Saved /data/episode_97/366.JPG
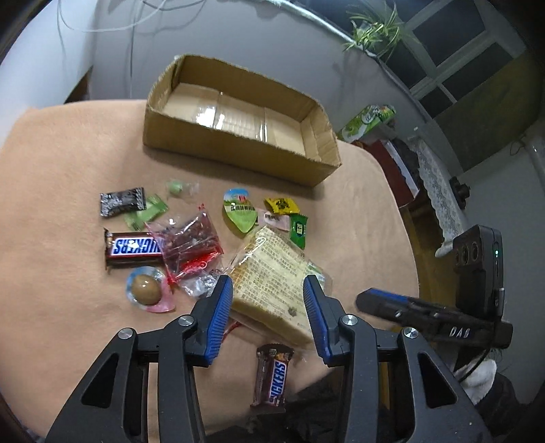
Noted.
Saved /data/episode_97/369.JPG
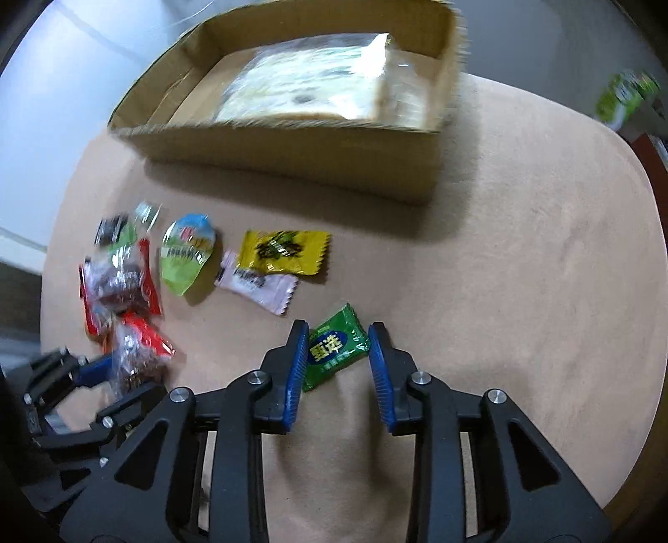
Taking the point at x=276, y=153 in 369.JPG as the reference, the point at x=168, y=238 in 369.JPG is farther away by 2.3 cm.
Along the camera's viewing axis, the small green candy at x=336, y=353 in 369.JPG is 11.8 cm out.
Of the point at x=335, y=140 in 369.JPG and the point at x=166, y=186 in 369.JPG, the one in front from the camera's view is the point at x=335, y=140 in 369.JPG.
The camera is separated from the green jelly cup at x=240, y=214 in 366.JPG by 21.9 cm.
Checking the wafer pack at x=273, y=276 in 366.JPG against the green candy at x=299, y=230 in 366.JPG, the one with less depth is the wafer pack.
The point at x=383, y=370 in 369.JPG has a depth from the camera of 8.3 cm.
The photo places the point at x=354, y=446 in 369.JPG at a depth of 10.7 cm.
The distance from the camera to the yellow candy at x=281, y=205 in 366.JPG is 26.2 cm.
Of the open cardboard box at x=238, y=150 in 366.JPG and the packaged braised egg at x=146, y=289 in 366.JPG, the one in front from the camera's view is the packaged braised egg.
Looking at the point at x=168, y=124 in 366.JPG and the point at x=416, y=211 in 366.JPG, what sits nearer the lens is the point at x=168, y=124 in 366.JPG.
